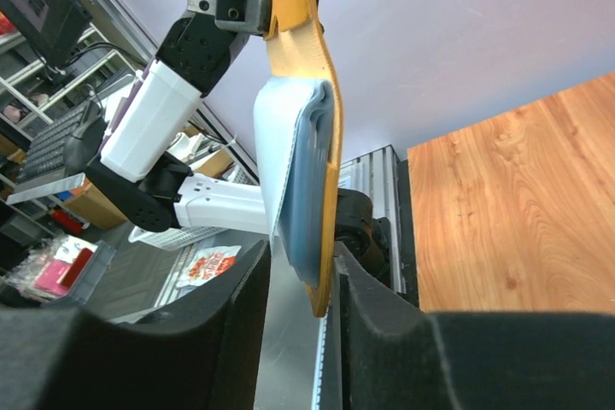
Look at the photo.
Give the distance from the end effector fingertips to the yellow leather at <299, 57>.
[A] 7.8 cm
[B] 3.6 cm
A
